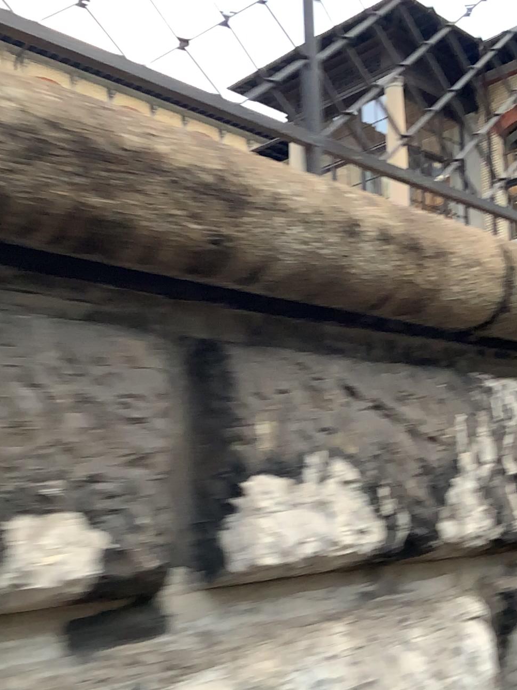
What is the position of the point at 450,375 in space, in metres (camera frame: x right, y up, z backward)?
(0.37, -0.06, -1.64)

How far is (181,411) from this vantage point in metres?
1.17

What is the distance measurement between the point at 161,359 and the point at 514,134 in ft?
4.51

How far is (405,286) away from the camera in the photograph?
1390mm

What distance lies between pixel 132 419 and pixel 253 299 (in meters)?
0.36

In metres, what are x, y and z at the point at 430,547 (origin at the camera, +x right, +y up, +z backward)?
(0.30, -0.36, -1.50)

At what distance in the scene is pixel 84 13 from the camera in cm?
126

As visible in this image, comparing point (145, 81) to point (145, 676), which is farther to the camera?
point (145, 81)

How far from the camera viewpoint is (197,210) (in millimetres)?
1067

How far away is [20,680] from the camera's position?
97cm

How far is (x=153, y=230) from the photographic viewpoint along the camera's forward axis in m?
1.04

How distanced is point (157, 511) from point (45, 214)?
0.41 m

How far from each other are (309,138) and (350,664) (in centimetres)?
90

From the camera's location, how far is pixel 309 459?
1.30m

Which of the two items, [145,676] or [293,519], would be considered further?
[293,519]

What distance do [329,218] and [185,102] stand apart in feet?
1.07

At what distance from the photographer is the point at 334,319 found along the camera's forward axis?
1518mm

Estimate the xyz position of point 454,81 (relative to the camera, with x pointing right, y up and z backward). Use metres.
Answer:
(0.46, 0.62, -1.99)

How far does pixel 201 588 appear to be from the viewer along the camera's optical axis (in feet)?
4.00

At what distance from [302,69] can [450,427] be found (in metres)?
0.72
